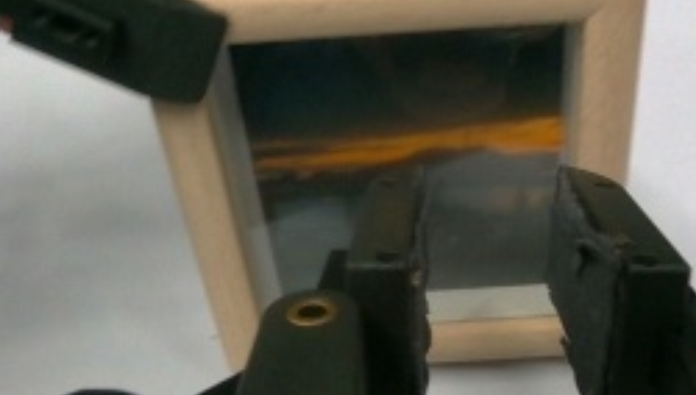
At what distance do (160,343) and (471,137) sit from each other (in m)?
0.133

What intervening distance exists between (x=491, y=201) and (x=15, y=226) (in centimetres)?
20.8

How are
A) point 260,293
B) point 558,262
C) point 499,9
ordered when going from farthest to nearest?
point 260,293
point 499,9
point 558,262

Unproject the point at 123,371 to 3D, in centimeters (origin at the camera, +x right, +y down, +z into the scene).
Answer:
(-7.3, 5.8, 21.4)

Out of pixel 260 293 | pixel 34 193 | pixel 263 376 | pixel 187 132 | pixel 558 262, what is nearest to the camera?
pixel 263 376

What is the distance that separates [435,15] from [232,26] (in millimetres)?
45

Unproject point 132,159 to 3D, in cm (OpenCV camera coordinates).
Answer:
(-9.8, -1.7, 29.4)

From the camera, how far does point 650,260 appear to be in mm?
71

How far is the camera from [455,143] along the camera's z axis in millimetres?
156

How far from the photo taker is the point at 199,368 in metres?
0.209

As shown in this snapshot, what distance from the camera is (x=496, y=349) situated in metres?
0.180

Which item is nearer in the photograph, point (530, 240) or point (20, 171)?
point (530, 240)

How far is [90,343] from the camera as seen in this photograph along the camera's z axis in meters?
0.224

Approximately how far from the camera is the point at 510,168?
0.158 meters

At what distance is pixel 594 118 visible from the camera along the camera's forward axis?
0.143 metres

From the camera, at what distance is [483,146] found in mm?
155

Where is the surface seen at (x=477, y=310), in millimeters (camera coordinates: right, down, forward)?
(39, 34, 179)

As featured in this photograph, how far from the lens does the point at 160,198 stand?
273mm

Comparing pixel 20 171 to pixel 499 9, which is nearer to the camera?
pixel 499 9

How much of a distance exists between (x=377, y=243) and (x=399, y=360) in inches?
0.60

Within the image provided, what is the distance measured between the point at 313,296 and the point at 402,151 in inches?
3.48

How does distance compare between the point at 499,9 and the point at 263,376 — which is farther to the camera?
the point at 499,9

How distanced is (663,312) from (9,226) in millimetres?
270
